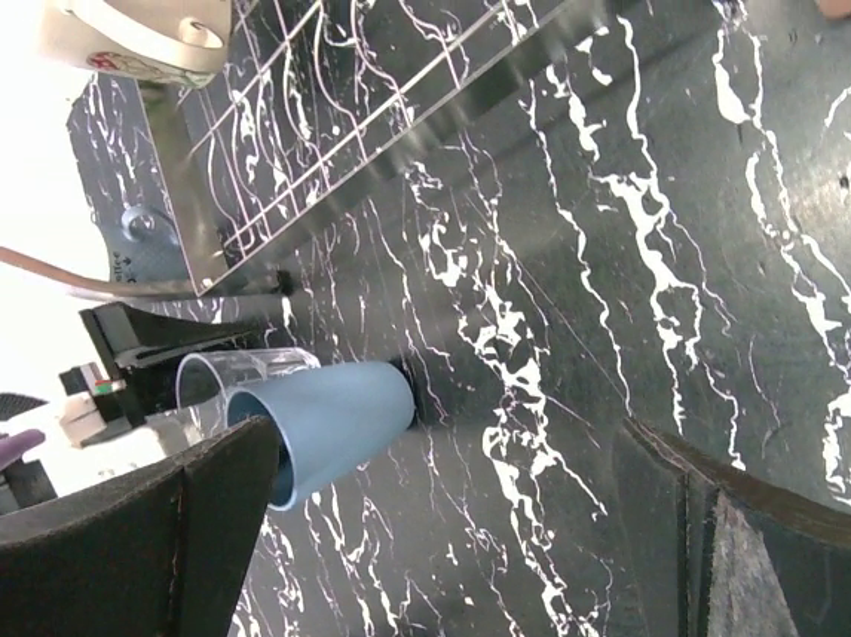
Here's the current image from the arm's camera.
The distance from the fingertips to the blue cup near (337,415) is 21.7 centimetres.
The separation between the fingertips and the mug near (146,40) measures 32.2 centimetres.
